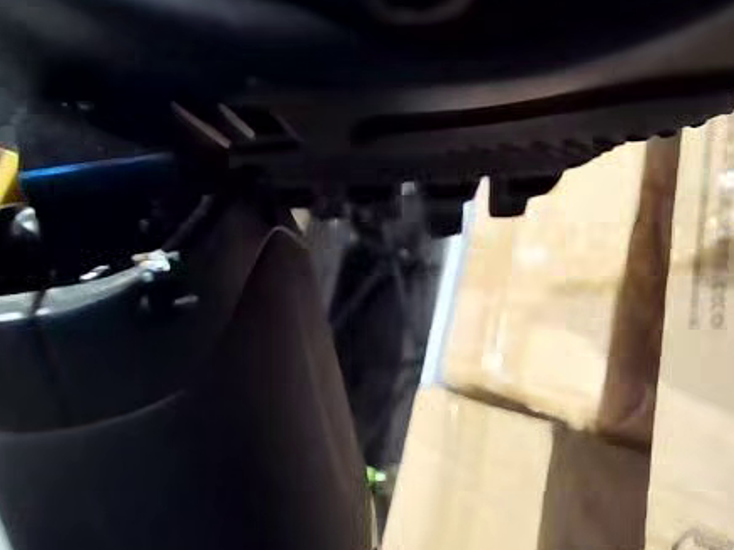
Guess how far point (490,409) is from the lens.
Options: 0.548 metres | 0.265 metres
0.265 metres
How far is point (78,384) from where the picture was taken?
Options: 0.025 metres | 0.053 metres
0.053 metres
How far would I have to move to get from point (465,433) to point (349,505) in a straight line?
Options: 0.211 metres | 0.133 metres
0.211 metres
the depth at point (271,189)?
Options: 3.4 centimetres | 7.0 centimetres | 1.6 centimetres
7.0 centimetres
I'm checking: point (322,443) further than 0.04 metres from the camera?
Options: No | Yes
Yes
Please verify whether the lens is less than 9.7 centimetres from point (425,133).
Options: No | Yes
Yes
